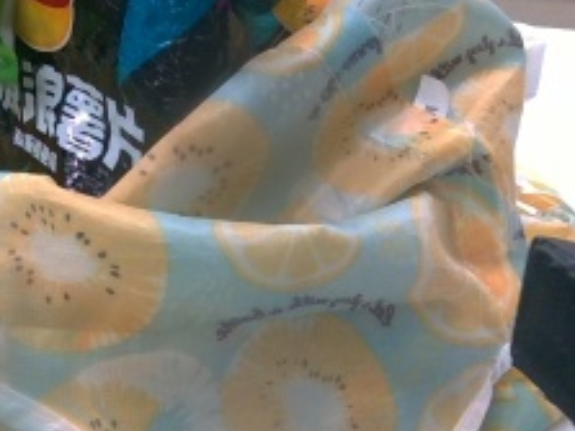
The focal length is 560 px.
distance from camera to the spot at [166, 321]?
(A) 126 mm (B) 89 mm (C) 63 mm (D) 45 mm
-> (A) 126 mm
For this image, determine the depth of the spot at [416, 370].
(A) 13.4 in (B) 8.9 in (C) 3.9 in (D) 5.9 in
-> (D) 5.9 in
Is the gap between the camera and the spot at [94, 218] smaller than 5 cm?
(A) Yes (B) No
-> (B) No
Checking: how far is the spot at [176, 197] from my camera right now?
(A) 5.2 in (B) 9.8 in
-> (A) 5.2 in
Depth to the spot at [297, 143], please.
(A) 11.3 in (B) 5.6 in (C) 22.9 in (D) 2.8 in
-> (B) 5.6 in
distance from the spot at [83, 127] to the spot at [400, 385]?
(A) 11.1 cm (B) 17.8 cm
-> (A) 11.1 cm
